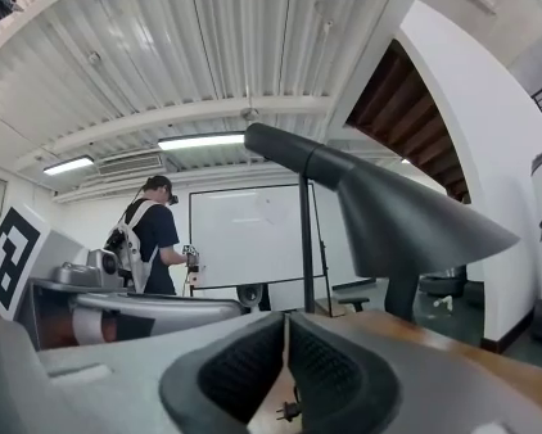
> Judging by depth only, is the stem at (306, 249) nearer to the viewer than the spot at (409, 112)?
yep
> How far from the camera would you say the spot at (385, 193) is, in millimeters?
The depth is 138 millimeters.
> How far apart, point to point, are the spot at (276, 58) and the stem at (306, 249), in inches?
84.7 inches or so.
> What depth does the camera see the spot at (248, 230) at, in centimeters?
Depth: 174.3 centimeters.
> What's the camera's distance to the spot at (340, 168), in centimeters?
It's about 17.9 centimeters away.
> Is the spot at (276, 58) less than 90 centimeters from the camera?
nope
